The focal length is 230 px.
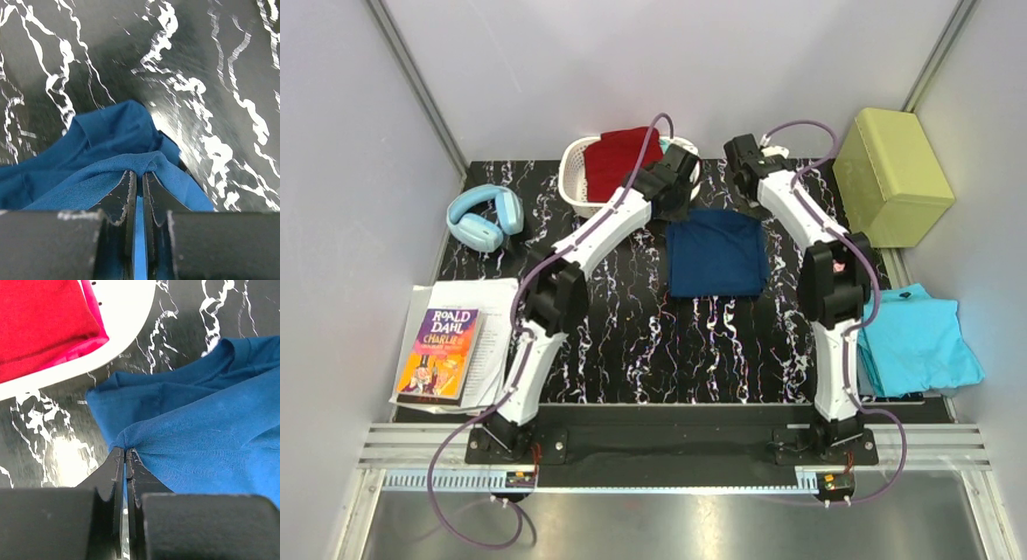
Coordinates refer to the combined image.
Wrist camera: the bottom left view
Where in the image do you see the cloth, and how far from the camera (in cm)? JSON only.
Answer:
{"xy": [216, 437], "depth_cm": 17.5}

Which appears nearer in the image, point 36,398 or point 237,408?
point 237,408

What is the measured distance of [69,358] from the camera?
19.1 centimetres

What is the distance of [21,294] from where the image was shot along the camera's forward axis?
0.620 ft

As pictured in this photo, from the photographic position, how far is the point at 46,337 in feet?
0.617

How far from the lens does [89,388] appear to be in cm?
25.6

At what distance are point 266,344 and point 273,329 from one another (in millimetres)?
26

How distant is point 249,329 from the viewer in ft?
0.861

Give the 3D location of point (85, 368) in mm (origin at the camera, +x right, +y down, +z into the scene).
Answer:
(-41, -39, 171)

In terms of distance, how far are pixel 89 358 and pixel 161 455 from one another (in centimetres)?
8.9

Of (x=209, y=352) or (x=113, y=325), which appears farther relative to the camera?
(x=209, y=352)

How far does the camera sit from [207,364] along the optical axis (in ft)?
0.841

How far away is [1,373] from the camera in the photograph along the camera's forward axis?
177 mm

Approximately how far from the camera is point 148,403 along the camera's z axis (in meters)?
0.246

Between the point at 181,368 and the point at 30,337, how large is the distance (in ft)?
0.509

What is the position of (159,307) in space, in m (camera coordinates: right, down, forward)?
(0.021, -0.123, 0.250)

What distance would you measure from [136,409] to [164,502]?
20.9 centimetres

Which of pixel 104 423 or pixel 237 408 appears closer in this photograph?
pixel 237 408
